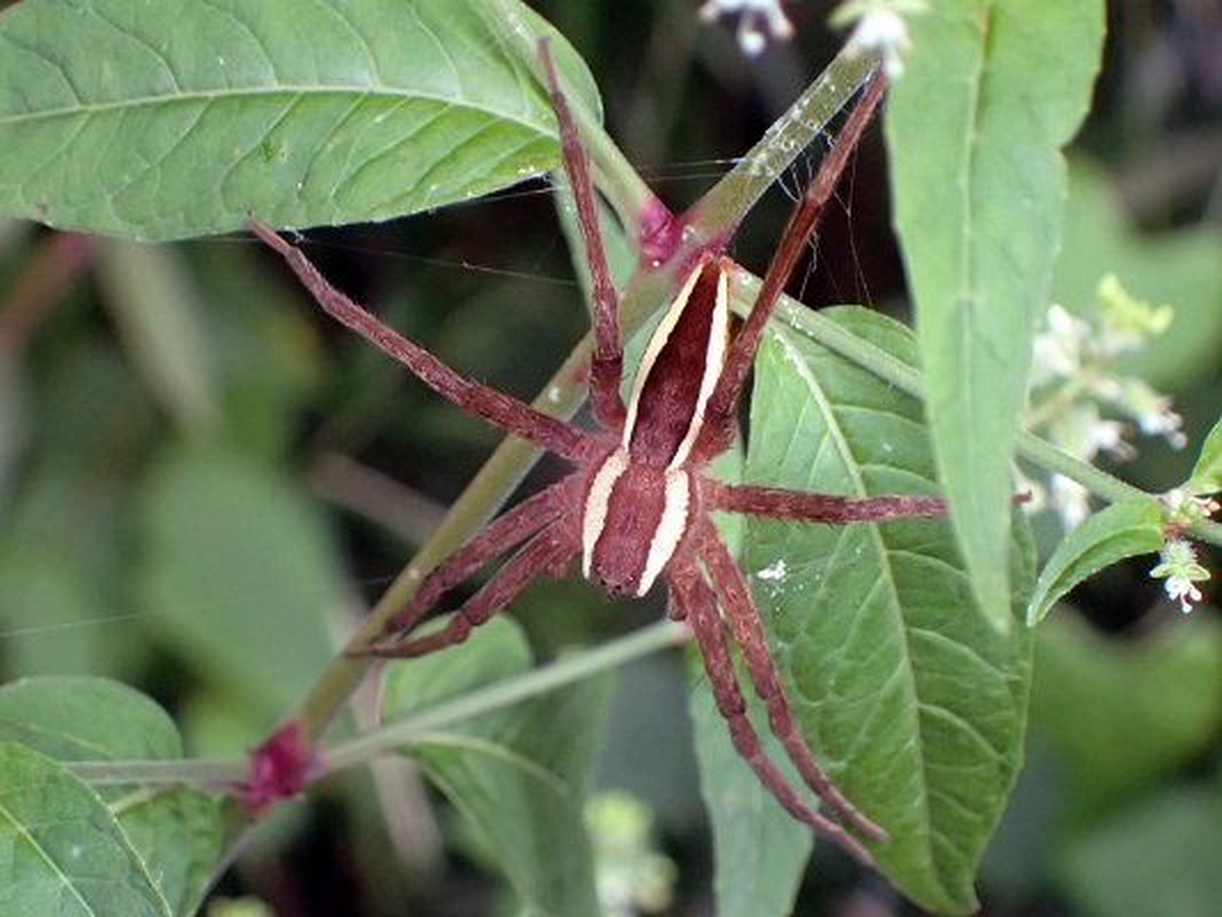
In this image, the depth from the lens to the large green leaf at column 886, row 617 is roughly 8.6 cm.
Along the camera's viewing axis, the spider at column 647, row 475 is 10.3 cm out.
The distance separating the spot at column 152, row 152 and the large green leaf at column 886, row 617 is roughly 4.4 cm.
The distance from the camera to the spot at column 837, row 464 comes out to 8.6 cm.
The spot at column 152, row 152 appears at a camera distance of 8.7 cm.
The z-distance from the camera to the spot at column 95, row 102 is 8.7 cm.
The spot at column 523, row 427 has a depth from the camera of 9.7 cm.
